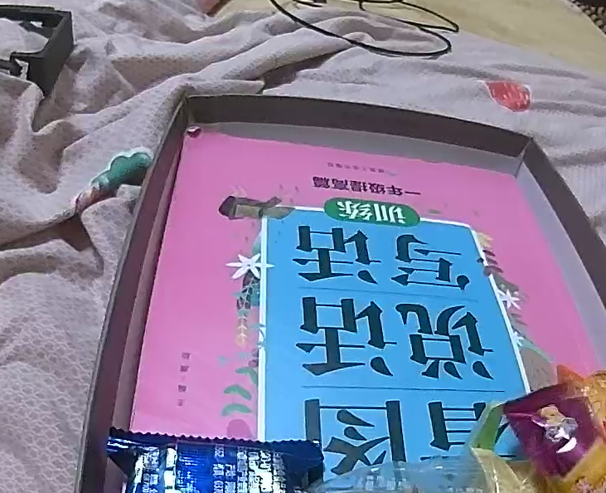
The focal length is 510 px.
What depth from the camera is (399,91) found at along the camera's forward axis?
0.418m

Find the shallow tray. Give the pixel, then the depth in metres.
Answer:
(112,351), 0.166 metres

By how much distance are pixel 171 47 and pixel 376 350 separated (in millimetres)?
317

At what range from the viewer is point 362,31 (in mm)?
526

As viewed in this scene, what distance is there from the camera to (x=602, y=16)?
51.47 inches

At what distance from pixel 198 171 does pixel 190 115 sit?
44 millimetres

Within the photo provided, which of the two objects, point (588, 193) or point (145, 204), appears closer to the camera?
point (145, 204)

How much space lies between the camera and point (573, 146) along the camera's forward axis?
1.250 feet

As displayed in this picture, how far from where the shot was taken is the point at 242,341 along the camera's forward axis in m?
0.201

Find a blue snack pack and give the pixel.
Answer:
[211,475]

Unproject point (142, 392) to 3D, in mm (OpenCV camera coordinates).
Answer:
(-60, 53, 178)

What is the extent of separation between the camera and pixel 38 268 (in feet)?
0.724

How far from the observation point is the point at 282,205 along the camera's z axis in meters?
0.270

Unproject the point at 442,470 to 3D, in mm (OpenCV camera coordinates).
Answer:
(44, 67, 142)

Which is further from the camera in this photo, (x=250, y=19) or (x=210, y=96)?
(x=250, y=19)

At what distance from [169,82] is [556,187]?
257 mm

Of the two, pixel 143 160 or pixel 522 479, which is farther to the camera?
pixel 143 160

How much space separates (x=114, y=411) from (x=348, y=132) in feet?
0.732

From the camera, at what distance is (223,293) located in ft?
0.718
